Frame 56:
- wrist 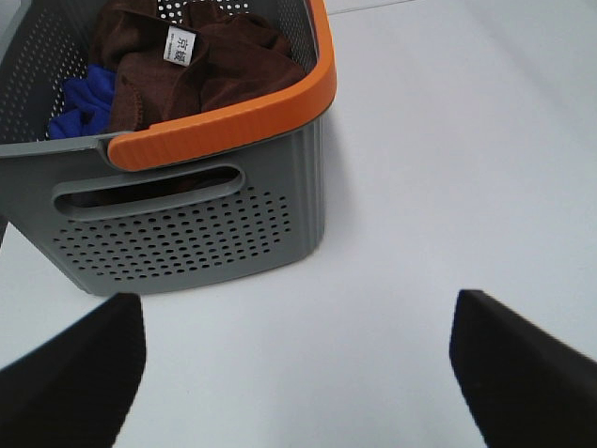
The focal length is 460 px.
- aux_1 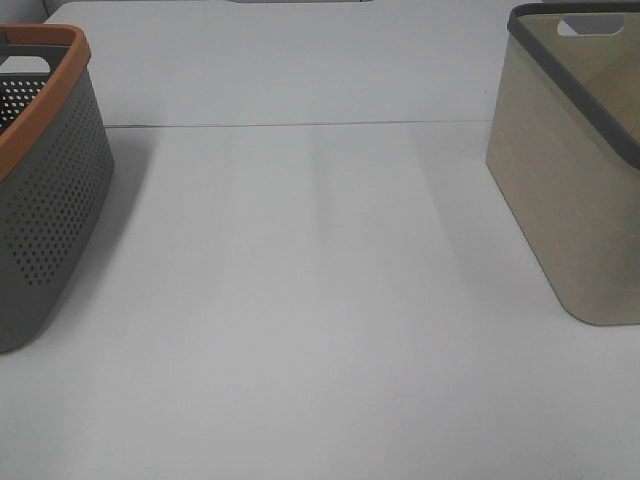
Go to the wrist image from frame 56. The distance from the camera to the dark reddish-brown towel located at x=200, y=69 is 44 centimetres.
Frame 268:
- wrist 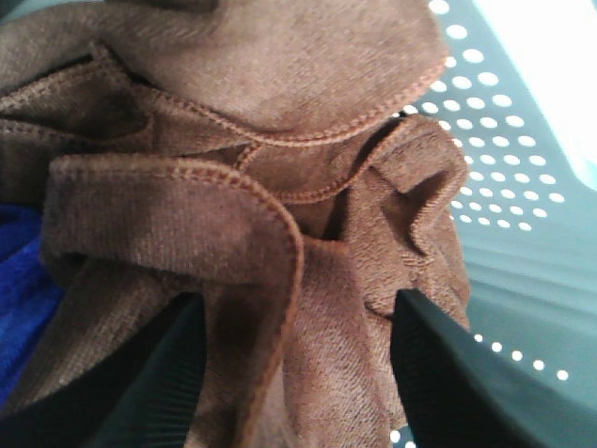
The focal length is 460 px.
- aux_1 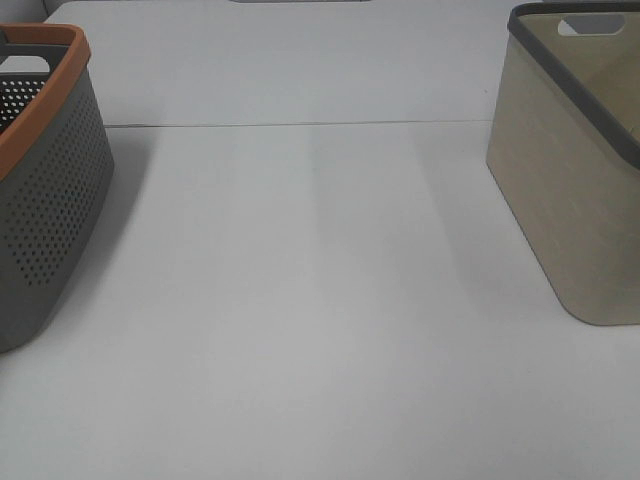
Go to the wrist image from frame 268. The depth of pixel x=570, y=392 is 20 centimetres.
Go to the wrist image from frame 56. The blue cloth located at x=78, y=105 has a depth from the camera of 46 centimetres.
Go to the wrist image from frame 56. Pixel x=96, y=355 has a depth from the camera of 9 centimetres.
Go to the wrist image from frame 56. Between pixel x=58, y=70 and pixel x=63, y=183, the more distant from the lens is pixel x=58, y=70.
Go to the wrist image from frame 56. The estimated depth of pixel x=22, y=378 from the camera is 8 centimetres.
